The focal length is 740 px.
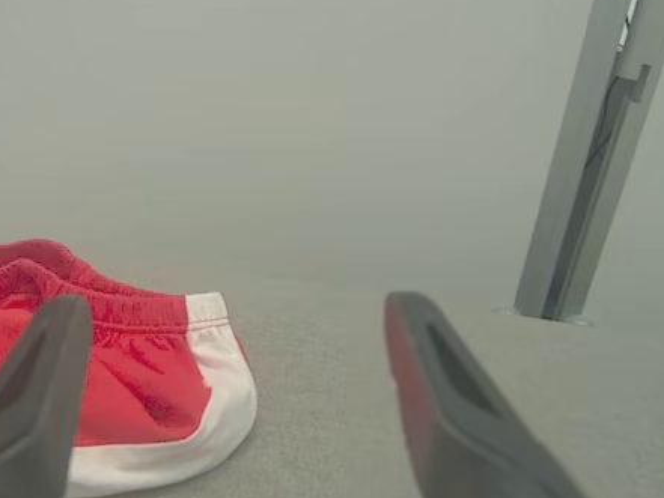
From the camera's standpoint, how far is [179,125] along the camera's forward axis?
75.7 centimetres

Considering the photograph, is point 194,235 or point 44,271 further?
point 194,235

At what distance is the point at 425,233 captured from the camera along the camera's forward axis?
77.1cm

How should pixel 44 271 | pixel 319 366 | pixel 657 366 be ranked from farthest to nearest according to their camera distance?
1. pixel 657 366
2. pixel 319 366
3. pixel 44 271

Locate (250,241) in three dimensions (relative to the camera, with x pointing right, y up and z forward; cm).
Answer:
(-8.9, 0.7, 79.7)

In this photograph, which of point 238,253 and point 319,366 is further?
point 238,253

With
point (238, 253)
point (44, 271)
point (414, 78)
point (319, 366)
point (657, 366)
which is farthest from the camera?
point (238, 253)

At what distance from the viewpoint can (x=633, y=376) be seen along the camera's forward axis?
426 millimetres

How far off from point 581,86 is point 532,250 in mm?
165

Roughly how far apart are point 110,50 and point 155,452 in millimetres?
564

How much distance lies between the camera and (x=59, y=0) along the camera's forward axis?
2.366 feet

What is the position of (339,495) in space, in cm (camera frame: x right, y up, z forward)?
(0.3, -10.0, 29.7)

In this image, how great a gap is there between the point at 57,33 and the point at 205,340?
20.90 inches

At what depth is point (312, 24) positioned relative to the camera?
70.5 centimetres

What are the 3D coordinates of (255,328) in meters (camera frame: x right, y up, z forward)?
(-0.045, -0.046, 0.422)

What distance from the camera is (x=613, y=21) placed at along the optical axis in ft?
2.24

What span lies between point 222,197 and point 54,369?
0.71m

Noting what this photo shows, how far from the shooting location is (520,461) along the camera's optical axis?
0.08 m

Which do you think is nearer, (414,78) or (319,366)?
(319,366)

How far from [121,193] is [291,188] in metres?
0.19

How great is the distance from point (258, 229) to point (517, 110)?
28.4cm

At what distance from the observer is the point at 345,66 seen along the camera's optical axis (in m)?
0.72

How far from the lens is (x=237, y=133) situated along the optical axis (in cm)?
75.3
